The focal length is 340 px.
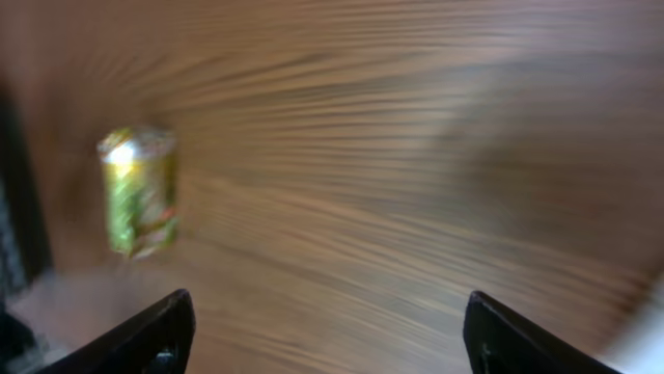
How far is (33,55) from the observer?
0.473m

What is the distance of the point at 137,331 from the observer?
69 mm

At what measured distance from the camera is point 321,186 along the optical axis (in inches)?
11.52

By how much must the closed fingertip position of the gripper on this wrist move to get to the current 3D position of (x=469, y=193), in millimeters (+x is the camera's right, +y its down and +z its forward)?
(99, -29, 140)

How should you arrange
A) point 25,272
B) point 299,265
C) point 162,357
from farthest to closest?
point 25,272
point 299,265
point 162,357

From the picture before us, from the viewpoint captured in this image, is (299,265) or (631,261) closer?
(631,261)

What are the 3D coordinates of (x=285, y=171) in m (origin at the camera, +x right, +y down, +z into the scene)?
(-0.039, -0.012, 0.307)

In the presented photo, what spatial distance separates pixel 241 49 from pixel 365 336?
28.2cm

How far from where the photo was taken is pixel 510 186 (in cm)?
22.2

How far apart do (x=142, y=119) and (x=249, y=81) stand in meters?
0.168

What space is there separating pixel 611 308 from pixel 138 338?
0.862ft

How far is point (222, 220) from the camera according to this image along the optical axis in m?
0.362

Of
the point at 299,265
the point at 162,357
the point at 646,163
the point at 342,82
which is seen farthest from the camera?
the point at 299,265

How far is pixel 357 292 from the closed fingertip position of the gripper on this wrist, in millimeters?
215

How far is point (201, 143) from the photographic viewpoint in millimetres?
351

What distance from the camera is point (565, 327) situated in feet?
0.736

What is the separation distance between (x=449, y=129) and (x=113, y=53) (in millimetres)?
386

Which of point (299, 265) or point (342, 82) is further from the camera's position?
point (299, 265)

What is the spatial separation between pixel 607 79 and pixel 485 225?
0.111 metres

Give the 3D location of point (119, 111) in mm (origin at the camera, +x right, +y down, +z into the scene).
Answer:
(-255, -90, 407)

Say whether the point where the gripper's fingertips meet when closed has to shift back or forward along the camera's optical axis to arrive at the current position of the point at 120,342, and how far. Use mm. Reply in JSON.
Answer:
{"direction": "back", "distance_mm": 30}

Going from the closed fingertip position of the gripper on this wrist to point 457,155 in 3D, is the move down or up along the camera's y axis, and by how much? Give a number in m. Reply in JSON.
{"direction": "up", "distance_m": 0.056}

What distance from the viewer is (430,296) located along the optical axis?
0.267 meters

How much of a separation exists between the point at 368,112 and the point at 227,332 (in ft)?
1.026

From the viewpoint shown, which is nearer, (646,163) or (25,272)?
(646,163)

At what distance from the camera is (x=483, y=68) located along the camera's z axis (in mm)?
214

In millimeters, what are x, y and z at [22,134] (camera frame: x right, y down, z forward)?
(-485, -80, 527)
